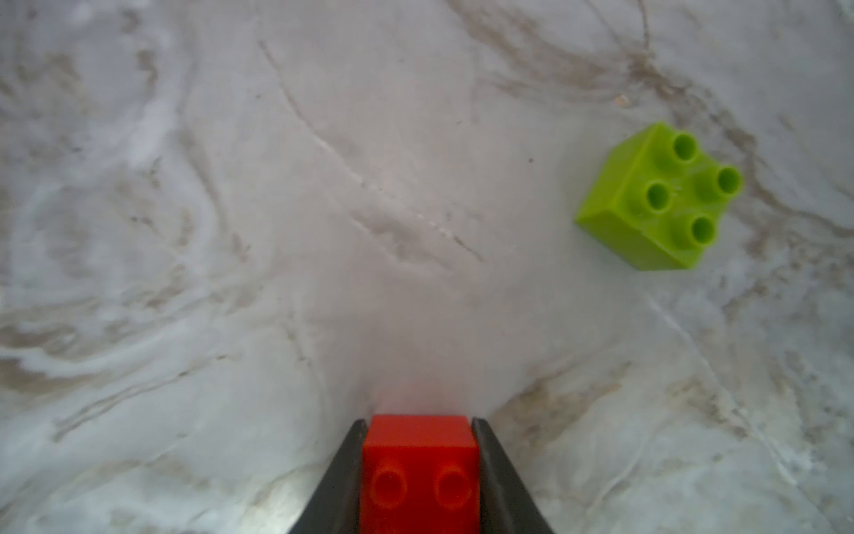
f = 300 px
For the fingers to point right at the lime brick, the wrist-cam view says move up.
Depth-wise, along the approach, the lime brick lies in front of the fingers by 0.9 inches.
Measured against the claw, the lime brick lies right.
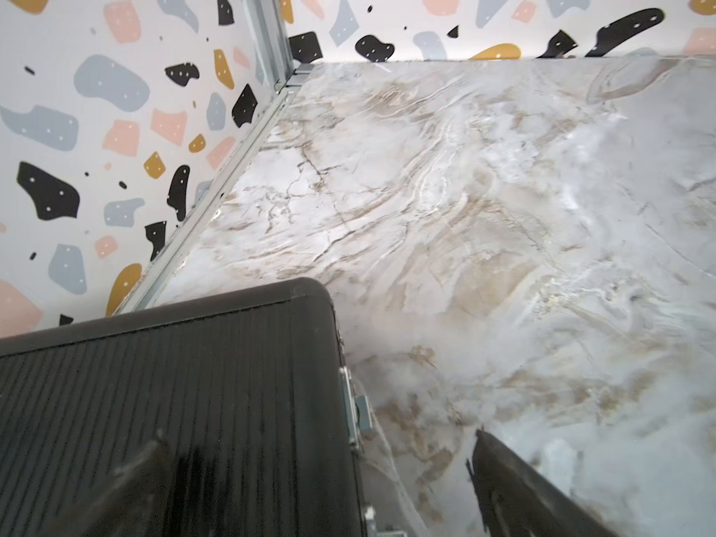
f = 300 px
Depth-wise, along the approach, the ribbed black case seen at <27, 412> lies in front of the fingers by 0.8 inches.
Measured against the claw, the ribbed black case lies left.
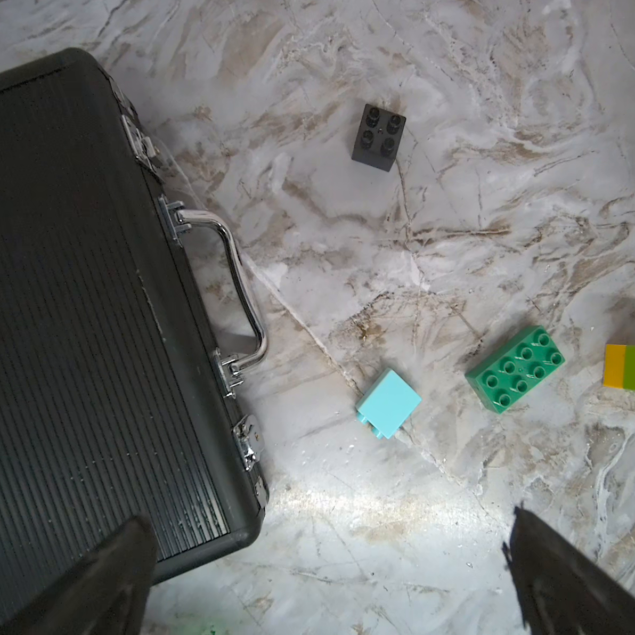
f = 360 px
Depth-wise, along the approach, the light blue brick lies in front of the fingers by 6.0 inches.
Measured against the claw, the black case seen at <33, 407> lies left.
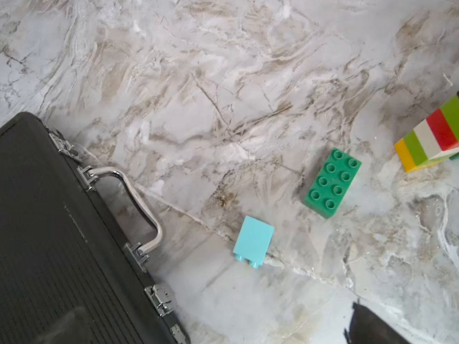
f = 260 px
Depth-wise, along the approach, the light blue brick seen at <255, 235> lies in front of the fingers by 6.0 inches.
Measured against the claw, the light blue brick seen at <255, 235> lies right.
